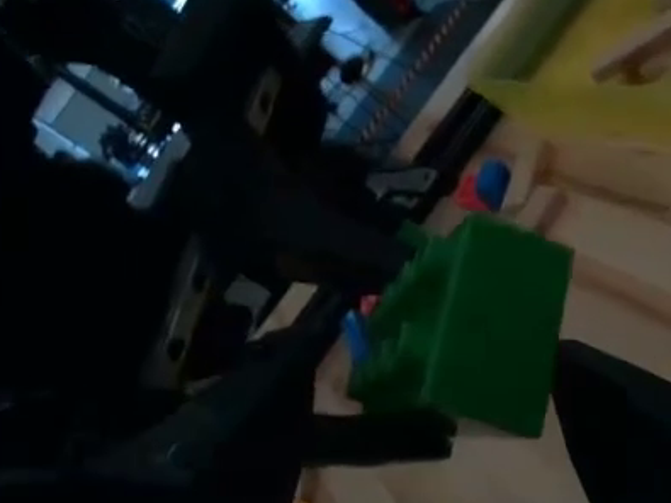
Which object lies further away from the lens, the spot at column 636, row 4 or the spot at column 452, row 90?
The spot at column 452, row 90.
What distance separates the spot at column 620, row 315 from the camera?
34.0cm.
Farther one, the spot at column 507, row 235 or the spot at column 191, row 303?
The spot at column 191, row 303.
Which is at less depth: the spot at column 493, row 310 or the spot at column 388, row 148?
The spot at column 493, row 310.
